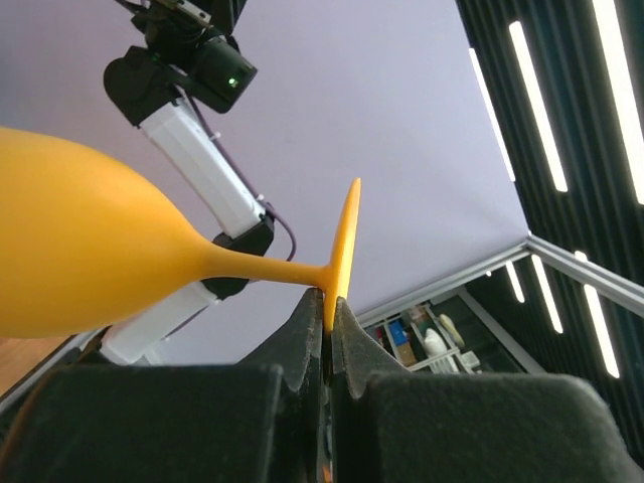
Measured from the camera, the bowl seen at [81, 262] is 12cm away.
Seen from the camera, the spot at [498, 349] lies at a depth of 468cm.
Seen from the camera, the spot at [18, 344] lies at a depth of 61cm.
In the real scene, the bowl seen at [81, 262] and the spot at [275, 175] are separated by 74cm, point to point.
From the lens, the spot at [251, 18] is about 76cm away.
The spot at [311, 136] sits 83cm from the camera.
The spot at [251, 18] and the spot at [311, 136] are 25cm apart.
